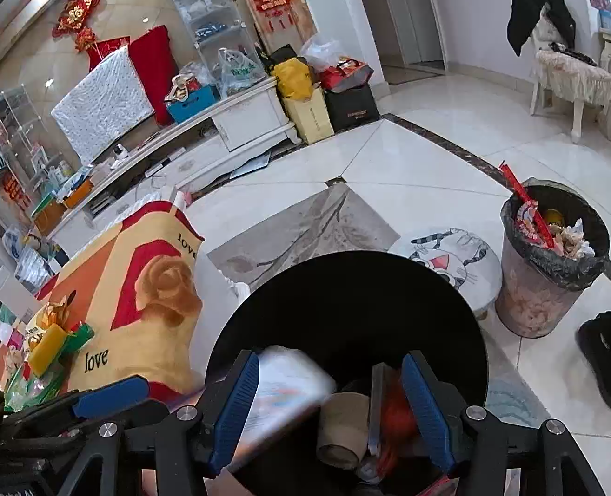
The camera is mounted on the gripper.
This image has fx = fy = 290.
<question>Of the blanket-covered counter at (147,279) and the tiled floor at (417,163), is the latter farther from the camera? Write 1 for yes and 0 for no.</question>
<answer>1</answer>
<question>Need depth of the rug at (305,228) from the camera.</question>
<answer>approximately 1090mm</answer>
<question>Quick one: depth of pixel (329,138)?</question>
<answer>approximately 1693mm</answer>
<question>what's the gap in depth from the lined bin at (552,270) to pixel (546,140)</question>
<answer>approximately 733mm</answer>
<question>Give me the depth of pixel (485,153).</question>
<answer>approximately 1107mm</answer>
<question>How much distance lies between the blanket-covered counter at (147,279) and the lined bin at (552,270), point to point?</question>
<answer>approximately 586mm</answer>
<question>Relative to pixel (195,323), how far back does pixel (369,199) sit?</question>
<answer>approximately 800mm</answer>
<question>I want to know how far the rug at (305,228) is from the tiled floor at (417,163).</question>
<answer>approximately 596mm</answer>
